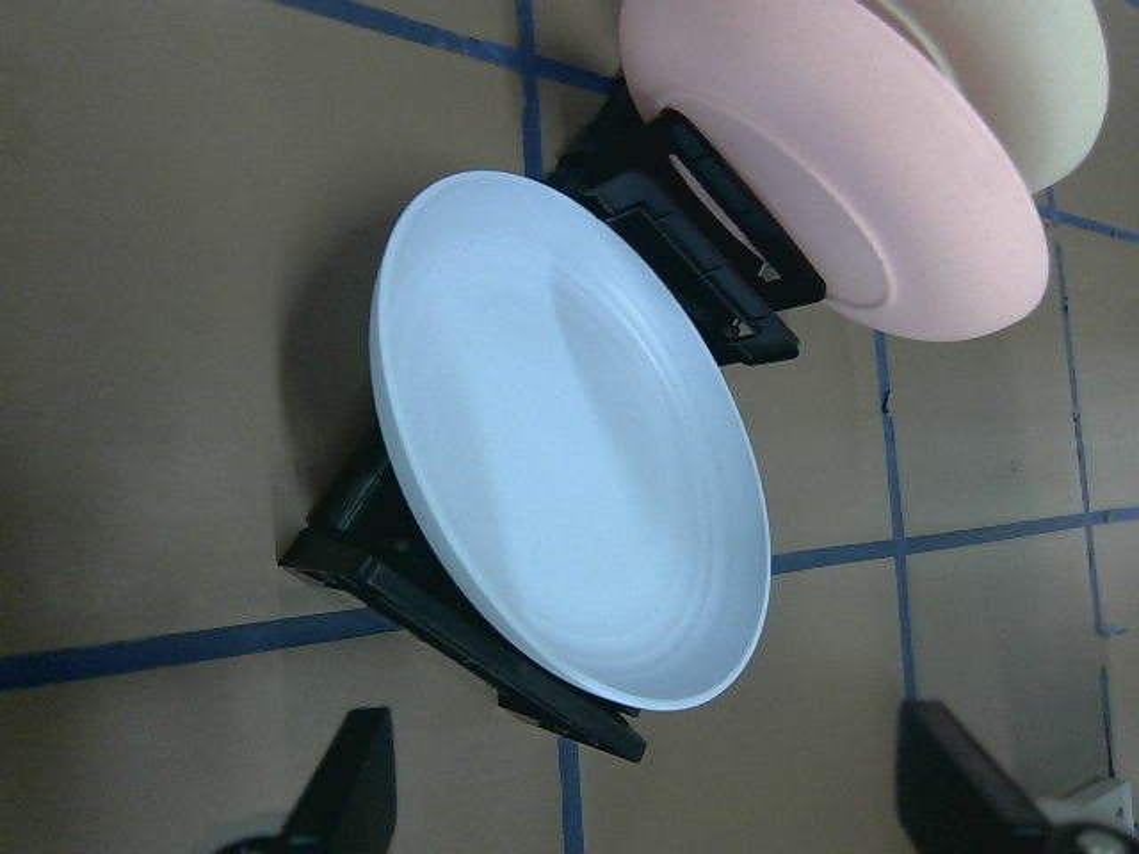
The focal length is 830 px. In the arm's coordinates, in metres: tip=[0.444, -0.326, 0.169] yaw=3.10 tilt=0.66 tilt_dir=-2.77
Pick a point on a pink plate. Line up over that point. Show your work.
Pink plate: at (876, 164)
Spot straight below the gripper: (343, 647)
Gap right in the image ≈ 0.116 m
Gap up in the image ≈ 0.152 m
Image right, in the arm's axes = (cos(yaw), sin(yaw)) = (cos(3.10), sin(3.10)) = (-0.999, 0.042)
Image up, in the arm's axes = (-sin(yaw), cos(yaw)) = (-0.042, -0.999)
Move = gap right · image right + gap up · image up = 0.116 · (-0.999, 0.042) + 0.152 · (-0.042, -0.999) = (-0.122, -0.147) m
New position = tip + move = (0.444, -0.326) + (-0.122, -0.147) = (0.322, -0.473) m
Distance to move = √((-0.122)² + (-0.147)²) = 0.191 m
Already lined up (within 0.02 m)? 0.191 ≥ 0.02, so no
